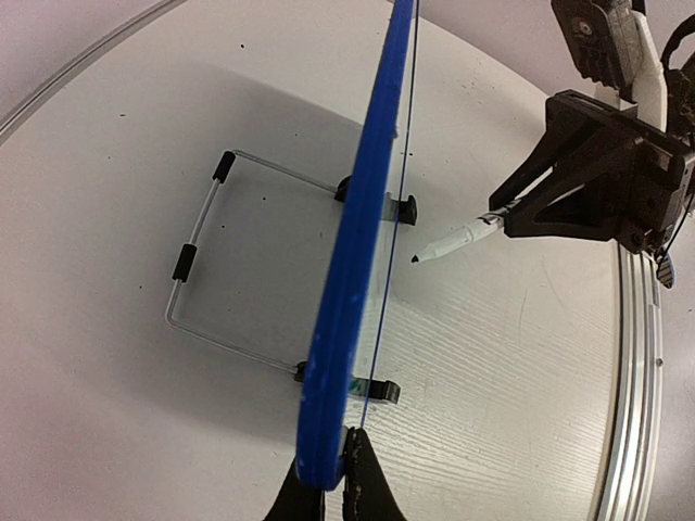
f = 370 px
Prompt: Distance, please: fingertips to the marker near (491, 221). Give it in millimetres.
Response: 125 mm

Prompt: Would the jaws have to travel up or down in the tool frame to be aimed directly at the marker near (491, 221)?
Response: up

